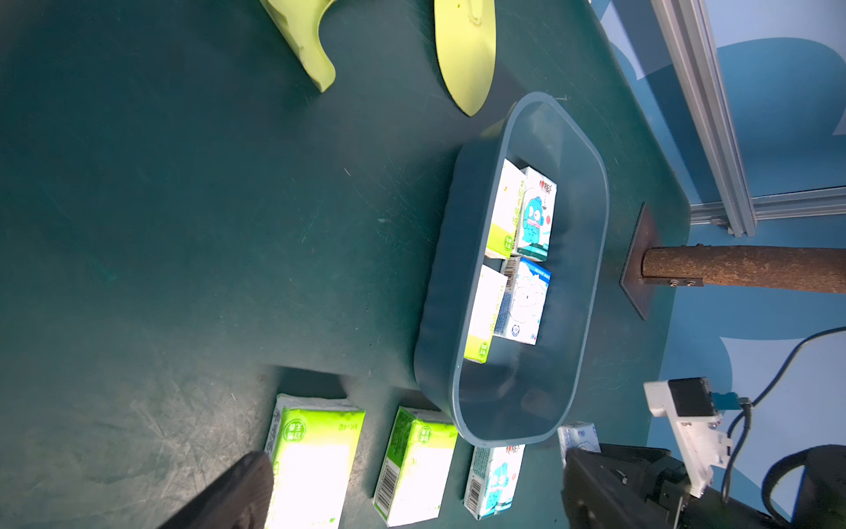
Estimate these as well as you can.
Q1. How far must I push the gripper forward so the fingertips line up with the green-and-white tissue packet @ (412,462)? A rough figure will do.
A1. ~8cm

